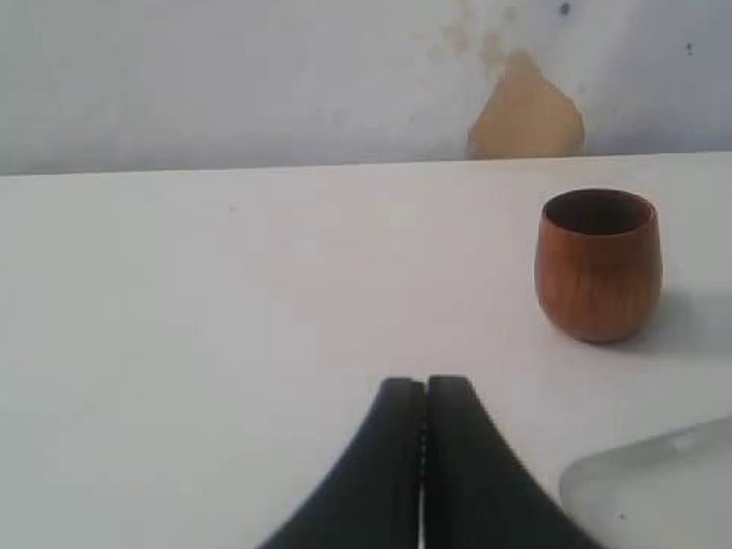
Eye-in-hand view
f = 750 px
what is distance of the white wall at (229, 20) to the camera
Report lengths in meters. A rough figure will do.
0.65 m
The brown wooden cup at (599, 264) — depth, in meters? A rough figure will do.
0.41 m
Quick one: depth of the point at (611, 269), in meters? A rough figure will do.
0.41 m
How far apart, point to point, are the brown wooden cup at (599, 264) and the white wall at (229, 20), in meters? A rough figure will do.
0.41 m
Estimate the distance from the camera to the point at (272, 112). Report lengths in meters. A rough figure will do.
0.71 m
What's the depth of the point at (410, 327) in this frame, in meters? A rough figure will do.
0.48 m
